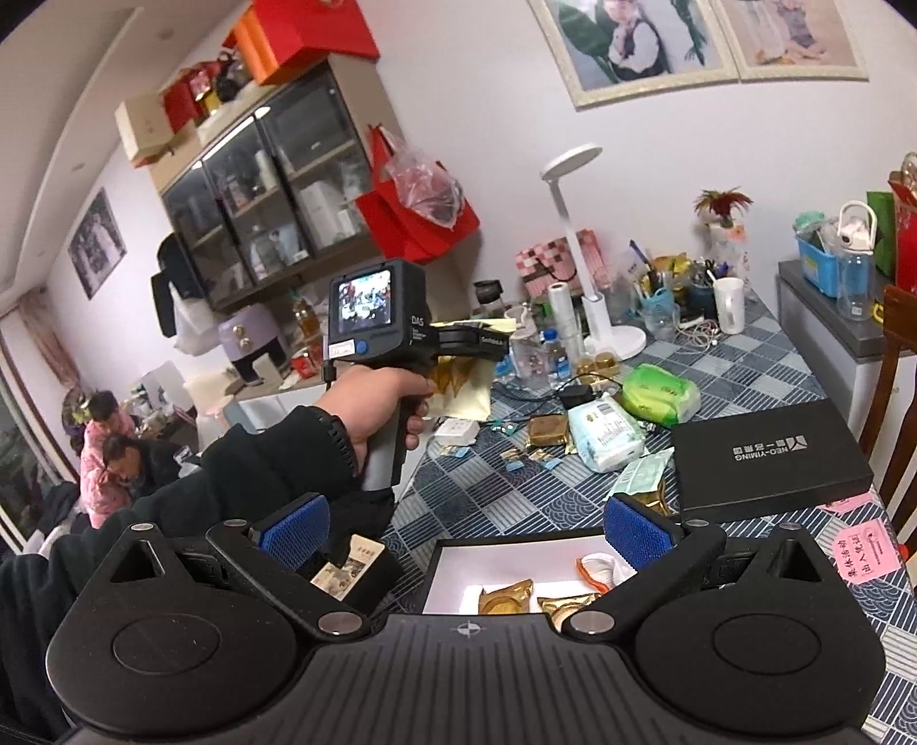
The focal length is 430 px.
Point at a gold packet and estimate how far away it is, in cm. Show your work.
Pixel: (548, 430)
Opposite edges: (527, 433), (568, 429)
Apparent size = √((568 − 527)² + (433 − 429)²) = 41 px
True size ≈ 7.9 cm
Distance = focal length × true size ÷ apparent size = 430 × 7.9 ÷ 41 = 82.9 cm
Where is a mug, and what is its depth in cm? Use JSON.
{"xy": [729, 304], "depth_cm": 84.7}
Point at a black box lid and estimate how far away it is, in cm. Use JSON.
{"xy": [768, 453], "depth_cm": 53.0}
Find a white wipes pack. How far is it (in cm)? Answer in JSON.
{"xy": [605, 433], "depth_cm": 71.6}
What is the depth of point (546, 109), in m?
1.023
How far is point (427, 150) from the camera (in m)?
1.183
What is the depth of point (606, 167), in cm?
106.9
